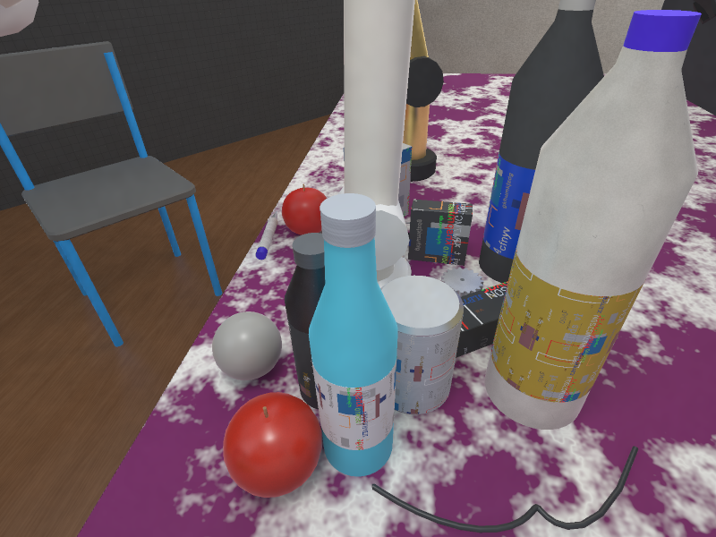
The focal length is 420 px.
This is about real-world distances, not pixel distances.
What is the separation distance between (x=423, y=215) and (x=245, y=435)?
34.2cm

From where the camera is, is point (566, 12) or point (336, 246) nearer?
point (336, 246)

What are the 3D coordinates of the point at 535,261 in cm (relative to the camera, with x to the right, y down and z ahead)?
(12.4, -0.5, 28.9)

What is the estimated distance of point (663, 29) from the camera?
0.209 metres

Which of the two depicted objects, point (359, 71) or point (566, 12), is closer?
point (359, 71)

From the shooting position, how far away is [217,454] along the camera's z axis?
0.356m

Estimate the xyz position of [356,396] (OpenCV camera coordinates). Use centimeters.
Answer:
(-0.1, 8.4, 27.4)

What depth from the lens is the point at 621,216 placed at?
239 mm

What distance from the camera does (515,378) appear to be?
0.350 m

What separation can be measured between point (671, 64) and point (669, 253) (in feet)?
1.491

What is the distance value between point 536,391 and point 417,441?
10.9 cm

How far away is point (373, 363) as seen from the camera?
25.9cm

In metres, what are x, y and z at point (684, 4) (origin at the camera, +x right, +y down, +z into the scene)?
(0.934, -0.754, 1.189)

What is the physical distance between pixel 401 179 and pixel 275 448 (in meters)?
0.442

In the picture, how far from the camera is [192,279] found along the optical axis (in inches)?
67.80

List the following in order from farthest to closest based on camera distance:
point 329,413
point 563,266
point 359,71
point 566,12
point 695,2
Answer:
1. point 695,2
2. point 566,12
3. point 359,71
4. point 329,413
5. point 563,266

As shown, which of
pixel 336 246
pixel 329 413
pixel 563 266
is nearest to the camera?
pixel 336 246

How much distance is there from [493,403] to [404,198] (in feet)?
1.174

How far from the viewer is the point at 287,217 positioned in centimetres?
60.0

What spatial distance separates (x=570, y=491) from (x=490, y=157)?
0.678m

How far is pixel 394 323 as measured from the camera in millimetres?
272

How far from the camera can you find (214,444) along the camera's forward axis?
364mm

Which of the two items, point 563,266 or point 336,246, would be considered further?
point 563,266
